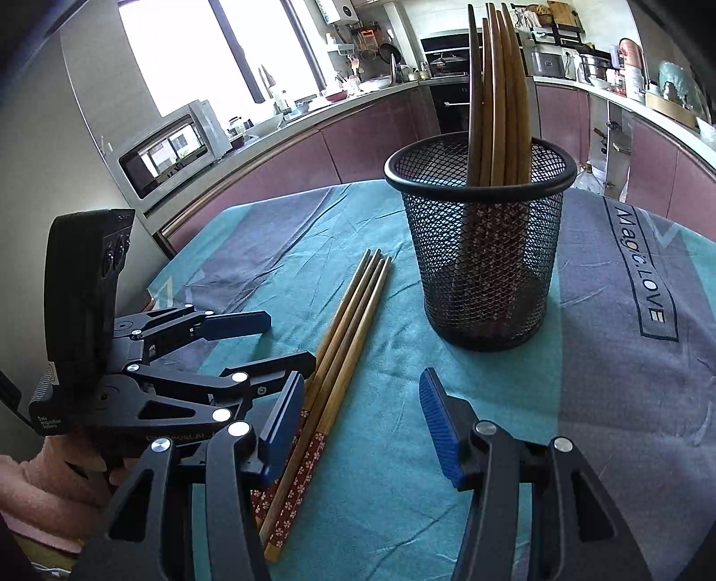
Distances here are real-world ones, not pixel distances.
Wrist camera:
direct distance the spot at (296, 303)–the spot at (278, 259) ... 7 centimetres
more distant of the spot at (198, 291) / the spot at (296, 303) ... The spot at (198, 291)
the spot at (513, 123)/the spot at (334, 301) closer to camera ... The spot at (513, 123)
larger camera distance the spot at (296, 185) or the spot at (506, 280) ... The spot at (296, 185)
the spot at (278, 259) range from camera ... 25 centimetres
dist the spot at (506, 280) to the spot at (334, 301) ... 12 centimetres
